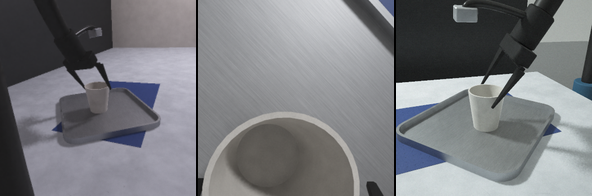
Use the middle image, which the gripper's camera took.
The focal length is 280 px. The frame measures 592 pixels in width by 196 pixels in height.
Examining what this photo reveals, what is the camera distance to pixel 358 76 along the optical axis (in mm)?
242

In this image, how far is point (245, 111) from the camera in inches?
8.82

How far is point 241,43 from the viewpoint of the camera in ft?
0.730

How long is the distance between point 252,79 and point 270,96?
0.020m

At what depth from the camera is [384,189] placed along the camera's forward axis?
248 millimetres

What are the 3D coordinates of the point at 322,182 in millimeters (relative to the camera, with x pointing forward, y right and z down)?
(185, 17, 55)

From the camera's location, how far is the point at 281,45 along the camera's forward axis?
0.751 ft

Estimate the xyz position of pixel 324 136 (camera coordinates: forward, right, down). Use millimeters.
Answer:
(158, 16, 21)

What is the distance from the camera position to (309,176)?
20.4cm

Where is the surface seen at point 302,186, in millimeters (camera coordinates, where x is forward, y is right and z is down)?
(205, 5, 63)

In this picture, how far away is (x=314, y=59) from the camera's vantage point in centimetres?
23.4

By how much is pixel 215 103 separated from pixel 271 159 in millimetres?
63

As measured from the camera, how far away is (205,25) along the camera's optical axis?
21.7 cm

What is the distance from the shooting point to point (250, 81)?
0.224 m
